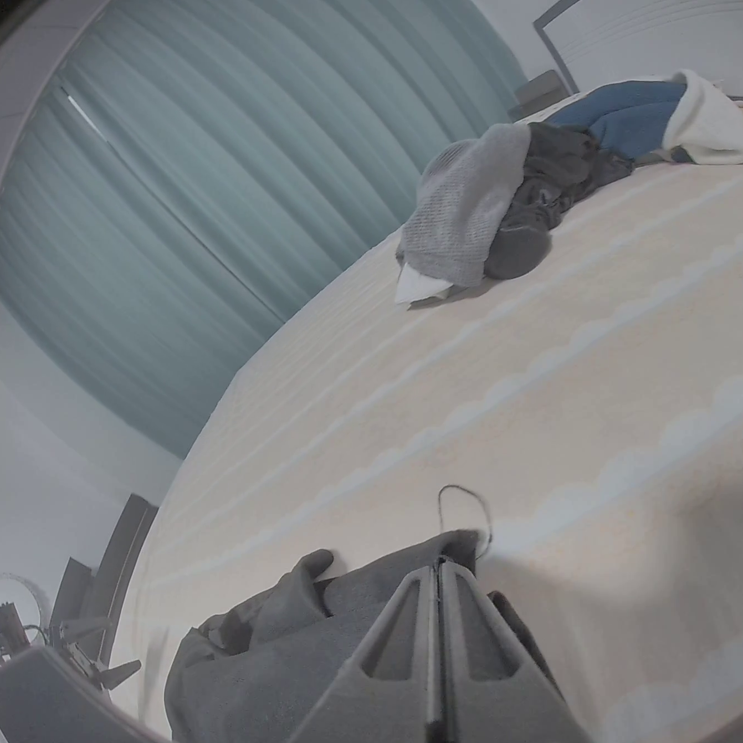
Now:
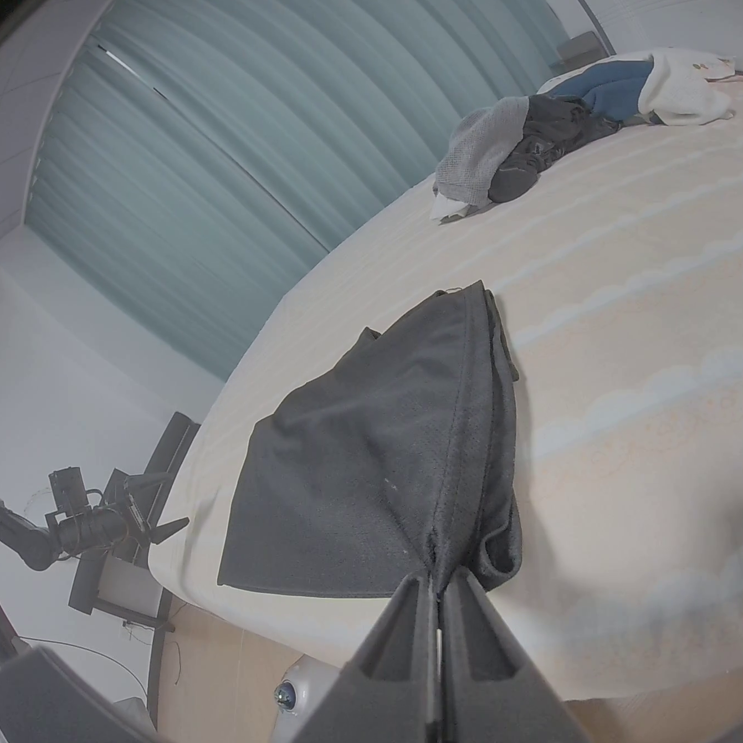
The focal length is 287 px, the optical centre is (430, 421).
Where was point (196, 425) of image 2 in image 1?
[152, 510]
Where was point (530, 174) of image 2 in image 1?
[542, 236]
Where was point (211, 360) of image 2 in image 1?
[166, 436]
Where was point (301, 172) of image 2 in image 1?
[252, 235]
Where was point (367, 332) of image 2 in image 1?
[306, 576]
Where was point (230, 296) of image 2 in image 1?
[182, 369]
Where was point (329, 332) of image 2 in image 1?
[264, 477]
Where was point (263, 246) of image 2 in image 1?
[215, 316]
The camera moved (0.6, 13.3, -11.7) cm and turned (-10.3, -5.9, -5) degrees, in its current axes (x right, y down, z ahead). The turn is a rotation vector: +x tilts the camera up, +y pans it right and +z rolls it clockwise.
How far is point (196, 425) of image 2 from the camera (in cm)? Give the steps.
In image 1: (152, 510)
Lens distortion: too large to triangulate
Depth by eye ≈ 195.2 cm
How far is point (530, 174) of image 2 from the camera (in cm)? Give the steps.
In image 1: (542, 236)
Lens distortion: too large to triangulate
Depth by eye ≈ 29.1 cm
